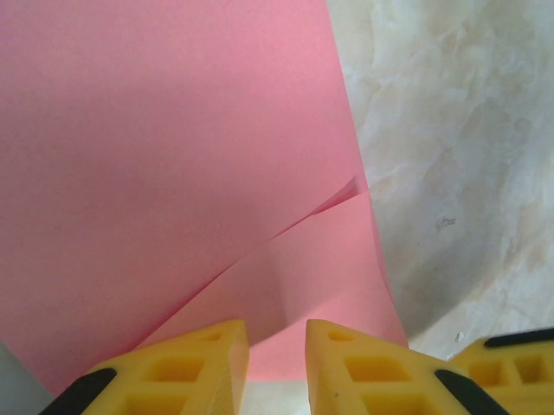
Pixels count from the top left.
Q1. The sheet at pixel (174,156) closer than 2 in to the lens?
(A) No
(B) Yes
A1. A

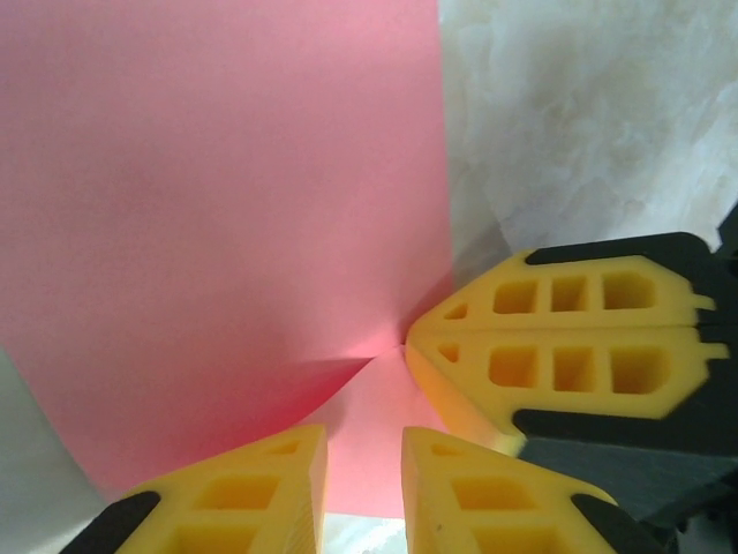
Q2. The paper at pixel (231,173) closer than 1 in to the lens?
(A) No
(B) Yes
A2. A

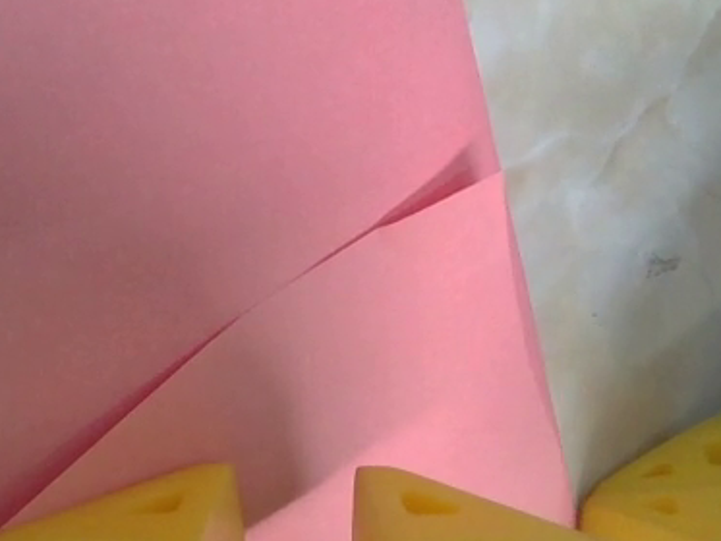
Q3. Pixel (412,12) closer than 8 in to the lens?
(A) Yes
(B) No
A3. A

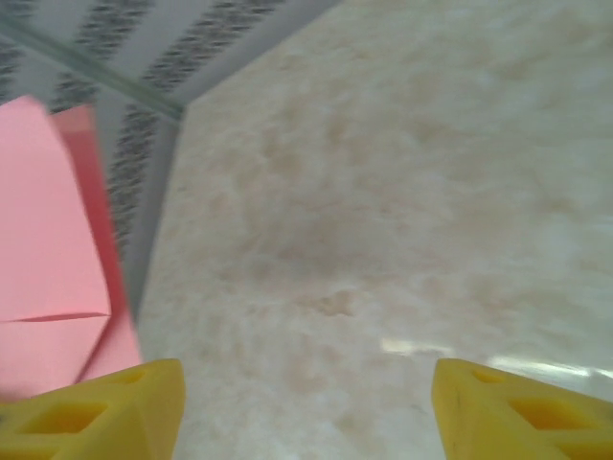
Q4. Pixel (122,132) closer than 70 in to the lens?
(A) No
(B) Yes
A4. B

